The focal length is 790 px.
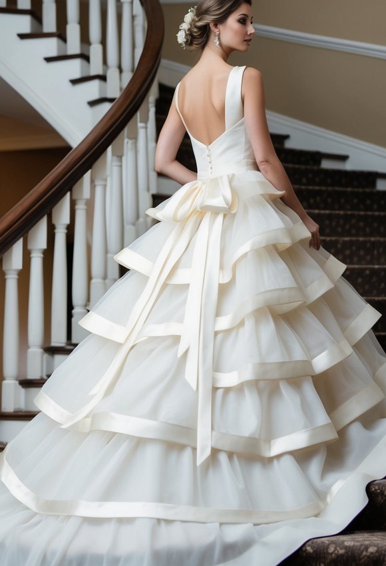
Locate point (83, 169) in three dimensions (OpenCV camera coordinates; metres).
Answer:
(-0.41, -0.43, 2.98)

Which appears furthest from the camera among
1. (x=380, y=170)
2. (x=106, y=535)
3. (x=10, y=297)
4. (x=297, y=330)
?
(x=380, y=170)

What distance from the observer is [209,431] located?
1.99 metres

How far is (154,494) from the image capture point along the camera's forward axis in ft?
6.26

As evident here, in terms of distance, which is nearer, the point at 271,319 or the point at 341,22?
the point at 271,319

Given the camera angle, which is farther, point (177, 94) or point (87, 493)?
point (177, 94)

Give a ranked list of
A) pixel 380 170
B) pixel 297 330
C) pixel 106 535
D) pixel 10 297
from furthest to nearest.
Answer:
pixel 380 170, pixel 10 297, pixel 297 330, pixel 106 535

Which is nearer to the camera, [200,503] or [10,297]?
[200,503]

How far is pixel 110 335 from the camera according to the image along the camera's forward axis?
2.29m

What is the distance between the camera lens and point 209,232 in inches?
92.9

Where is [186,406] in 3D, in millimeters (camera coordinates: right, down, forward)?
(-16, 319, 2037)

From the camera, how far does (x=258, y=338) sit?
2.14 meters

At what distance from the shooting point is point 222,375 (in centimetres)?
209

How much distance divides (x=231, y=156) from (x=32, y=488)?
3.84ft

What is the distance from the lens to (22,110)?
5185 millimetres

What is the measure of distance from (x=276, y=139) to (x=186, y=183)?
2.92 metres

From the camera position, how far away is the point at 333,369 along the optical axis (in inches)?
88.8

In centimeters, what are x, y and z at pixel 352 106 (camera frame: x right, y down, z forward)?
(109, -120, 535)

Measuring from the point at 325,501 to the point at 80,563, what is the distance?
2.09ft

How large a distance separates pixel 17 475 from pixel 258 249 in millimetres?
924

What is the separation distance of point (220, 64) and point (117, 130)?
722 millimetres

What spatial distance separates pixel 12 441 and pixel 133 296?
550 millimetres

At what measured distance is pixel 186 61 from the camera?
19.3 feet
